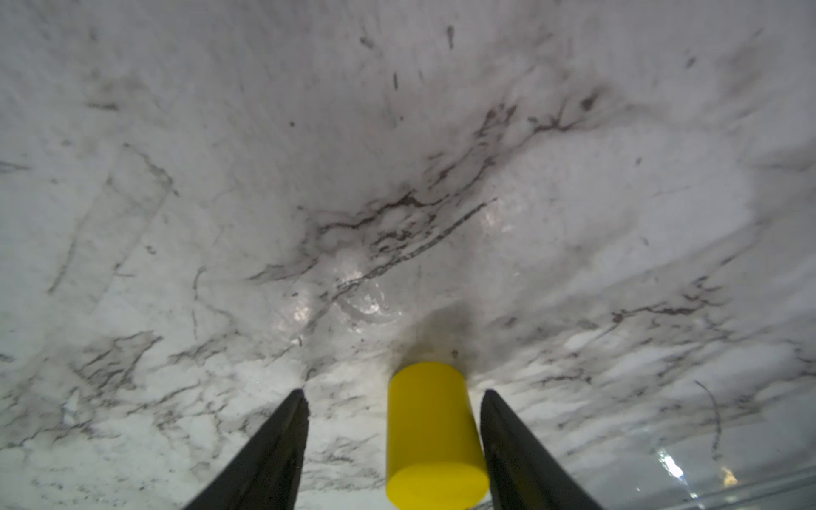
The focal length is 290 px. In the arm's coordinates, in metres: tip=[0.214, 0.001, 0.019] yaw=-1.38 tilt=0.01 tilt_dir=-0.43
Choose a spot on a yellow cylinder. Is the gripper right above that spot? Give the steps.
Yellow cylinder: at (432, 432)
Spot straight below the gripper: (393, 408)
Gap right in the picture: about 0.012 m
Gap up in the picture: about 0.004 m
Picture right, in the arm's axes = (cos(yaw), sin(yaw)) = (cos(-1.38), sin(-1.38)) = (0.190, -0.982)
Picture up, in the arm's axes = (-sin(yaw), cos(yaw)) = (0.982, 0.190)
Move = gap right * picture right + gap up * picture up = 0.012 * (0.190, -0.982) + 0.004 * (0.982, 0.190) = (0.006, -0.011) m
Goal = tip + move = (0.214, 0.001) + (0.006, -0.011) = (0.220, -0.010) m
Distance to move = sqrt(0.006^2 + (-0.011)^2) = 0.013 m
Lined up (within 0.02 m)? 0.013 < 0.02, so yes
